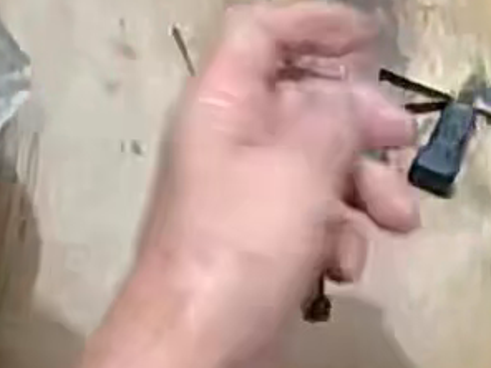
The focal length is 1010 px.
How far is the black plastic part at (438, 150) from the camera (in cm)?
47.9
